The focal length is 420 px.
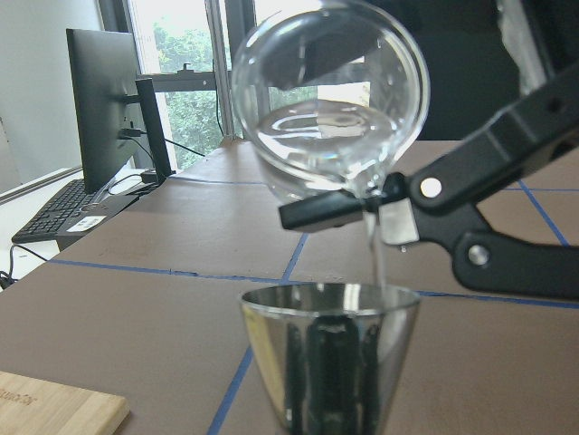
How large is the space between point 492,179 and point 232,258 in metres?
0.544

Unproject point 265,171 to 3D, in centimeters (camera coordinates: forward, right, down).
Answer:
(21.3, -1.2, -2.4)

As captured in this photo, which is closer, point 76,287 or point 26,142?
point 76,287

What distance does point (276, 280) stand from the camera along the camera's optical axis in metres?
0.594

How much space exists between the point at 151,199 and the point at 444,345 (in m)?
0.692

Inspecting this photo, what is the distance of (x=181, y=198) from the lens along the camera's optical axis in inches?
36.27

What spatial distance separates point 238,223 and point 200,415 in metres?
0.430

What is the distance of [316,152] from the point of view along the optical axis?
0.653 feet

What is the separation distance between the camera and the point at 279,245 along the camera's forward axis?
2.272 ft

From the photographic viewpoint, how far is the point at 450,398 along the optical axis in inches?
15.37

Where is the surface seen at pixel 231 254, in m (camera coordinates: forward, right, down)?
(0.676, -0.095, 0.055)

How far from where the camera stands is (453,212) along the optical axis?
0.162 meters

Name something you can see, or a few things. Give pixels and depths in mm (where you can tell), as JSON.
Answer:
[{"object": "metal jigger", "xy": [331, 357], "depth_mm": 185}, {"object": "glass cup", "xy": [331, 101]}]

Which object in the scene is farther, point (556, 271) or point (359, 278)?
point (359, 278)

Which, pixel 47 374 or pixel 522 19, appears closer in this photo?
pixel 522 19

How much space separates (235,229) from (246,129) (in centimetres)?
56.7

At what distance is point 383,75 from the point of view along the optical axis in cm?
19.9

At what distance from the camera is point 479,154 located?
5.81 inches
